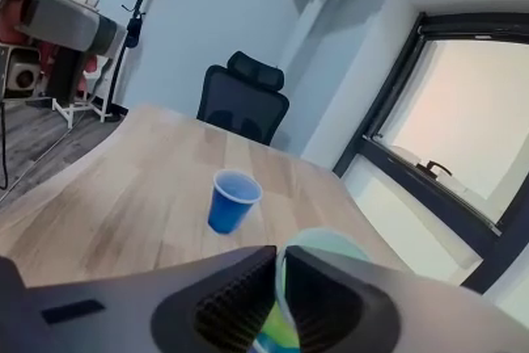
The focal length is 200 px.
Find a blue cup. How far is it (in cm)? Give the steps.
Location: (237, 190)
Edges: (231, 231), (239, 172)
Apparent size = √((239 - 231)² + (231 - 172)²) = 60 px
Physical size ≈ 9.0 cm
Depth = focal length × physical size / apparent size = 200 × 9.0 / 60 = 30.0 cm
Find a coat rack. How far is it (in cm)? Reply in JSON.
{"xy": [132, 29], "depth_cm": 131.0}
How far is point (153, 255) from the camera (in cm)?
18.8
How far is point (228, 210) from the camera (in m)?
0.255
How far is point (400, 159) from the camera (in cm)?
87.7
